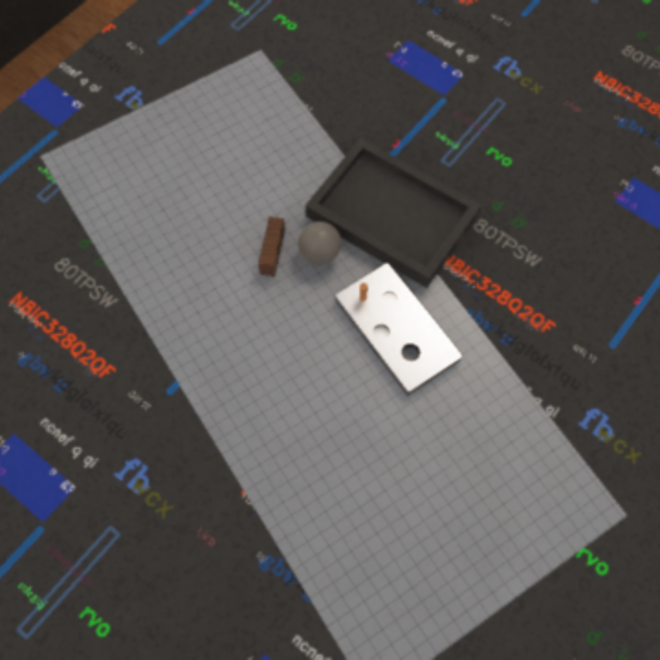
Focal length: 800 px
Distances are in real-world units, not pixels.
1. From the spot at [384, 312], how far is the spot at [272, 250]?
12 cm.
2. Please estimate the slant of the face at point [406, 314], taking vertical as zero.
90 deg.
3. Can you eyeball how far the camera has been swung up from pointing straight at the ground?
24 deg.
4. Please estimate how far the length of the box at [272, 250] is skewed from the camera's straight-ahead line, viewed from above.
11 deg.
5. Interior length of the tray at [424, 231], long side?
12 cm.
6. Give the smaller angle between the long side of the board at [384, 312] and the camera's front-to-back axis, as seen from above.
33 deg.
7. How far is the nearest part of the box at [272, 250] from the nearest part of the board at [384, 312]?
6 cm.
